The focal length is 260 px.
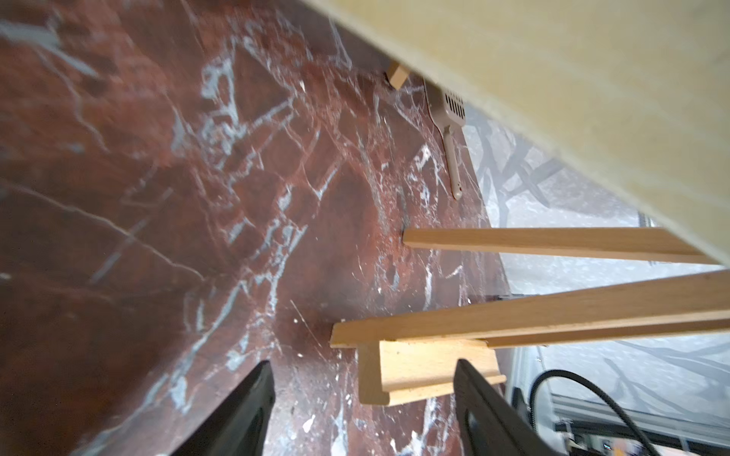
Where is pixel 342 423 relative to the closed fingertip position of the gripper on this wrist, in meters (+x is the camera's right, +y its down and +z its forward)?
(-0.013, 0.069, 0.070)

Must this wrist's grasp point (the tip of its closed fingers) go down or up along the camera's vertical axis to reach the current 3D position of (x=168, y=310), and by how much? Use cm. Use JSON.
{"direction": "up", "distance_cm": 1.7}

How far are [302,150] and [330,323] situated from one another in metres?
0.112

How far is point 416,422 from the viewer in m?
0.224

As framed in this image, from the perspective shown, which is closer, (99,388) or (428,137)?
(99,388)

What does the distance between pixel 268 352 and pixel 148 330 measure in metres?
0.055

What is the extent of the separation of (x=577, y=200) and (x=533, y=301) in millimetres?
462

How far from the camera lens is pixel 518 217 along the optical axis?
53.8cm

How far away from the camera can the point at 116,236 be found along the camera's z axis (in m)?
0.100

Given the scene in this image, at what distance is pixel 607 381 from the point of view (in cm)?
57.1

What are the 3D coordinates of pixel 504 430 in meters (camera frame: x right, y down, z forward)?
(0.035, 0.047, 0.063)

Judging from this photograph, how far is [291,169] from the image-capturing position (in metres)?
0.167

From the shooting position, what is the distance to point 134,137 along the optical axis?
10.9 cm

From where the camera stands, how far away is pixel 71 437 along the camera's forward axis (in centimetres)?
8.4

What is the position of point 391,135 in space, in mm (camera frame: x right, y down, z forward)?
(29, -90, 269)

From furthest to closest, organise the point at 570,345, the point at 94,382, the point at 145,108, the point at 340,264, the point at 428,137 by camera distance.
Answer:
the point at 570,345 > the point at 428,137 > the point at 340,264 > the point at 145,108 > the point at 94,382

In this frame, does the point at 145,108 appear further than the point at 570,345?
No

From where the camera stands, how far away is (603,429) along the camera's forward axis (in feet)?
1.822

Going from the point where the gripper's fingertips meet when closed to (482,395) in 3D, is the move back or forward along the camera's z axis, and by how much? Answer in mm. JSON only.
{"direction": "back", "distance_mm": 21}

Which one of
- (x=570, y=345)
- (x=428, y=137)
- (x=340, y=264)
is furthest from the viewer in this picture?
(x=570, y=345)

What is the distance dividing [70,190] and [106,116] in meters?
0.031

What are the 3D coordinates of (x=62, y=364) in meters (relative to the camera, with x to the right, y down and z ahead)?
(-0.100, 0.043, 0.085)

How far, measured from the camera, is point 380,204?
0.235 meters

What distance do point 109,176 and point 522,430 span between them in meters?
0.158

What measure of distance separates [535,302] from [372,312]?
0.367 ft

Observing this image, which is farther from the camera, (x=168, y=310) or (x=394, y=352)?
(x=394, y=352)

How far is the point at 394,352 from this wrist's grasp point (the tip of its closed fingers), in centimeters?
4.9
